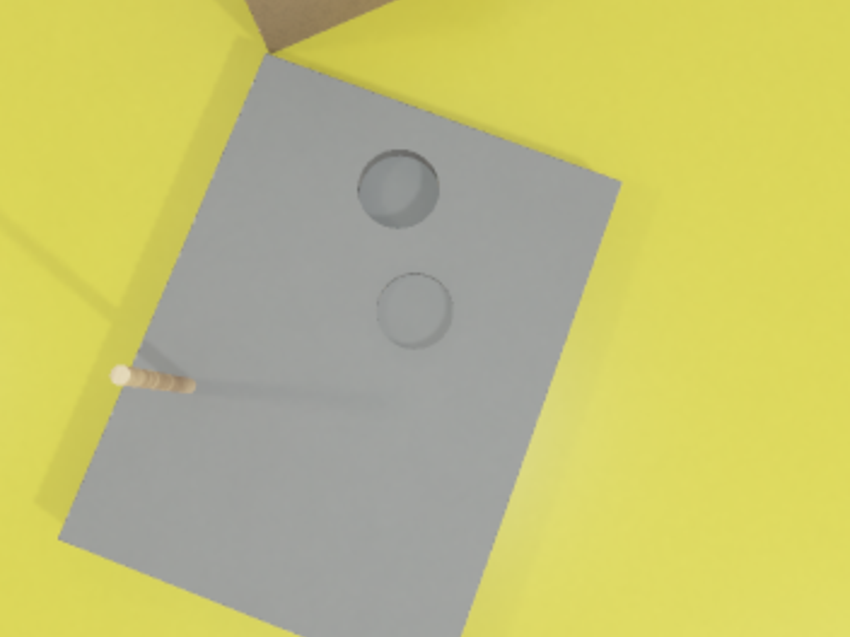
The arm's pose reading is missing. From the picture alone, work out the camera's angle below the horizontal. 83 degrees
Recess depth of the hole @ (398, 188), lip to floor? 0.3 inches
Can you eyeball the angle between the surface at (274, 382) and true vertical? 90 degrees
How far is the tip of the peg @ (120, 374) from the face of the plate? 2.5 inches
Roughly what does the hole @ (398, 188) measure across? 1.1 inches
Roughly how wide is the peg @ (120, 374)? 0.2 inches
